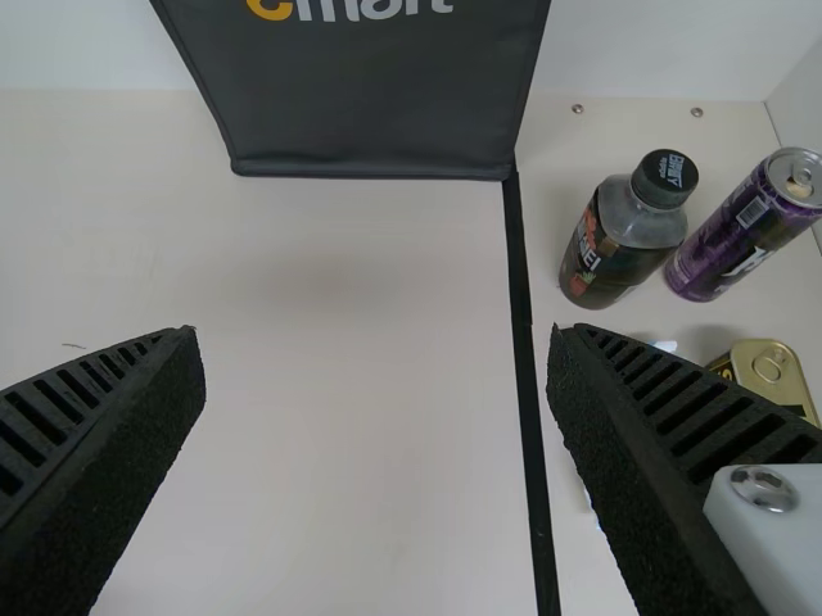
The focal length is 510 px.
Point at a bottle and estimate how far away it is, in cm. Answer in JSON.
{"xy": [632, 225], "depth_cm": 37.1}
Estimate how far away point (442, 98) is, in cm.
45.0
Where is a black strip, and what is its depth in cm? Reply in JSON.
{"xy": [546, 584], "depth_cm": 38.6}
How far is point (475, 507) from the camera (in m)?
0.408
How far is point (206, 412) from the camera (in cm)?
43.4
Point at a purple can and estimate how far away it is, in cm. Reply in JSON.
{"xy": [777, 202], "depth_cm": 36.4}
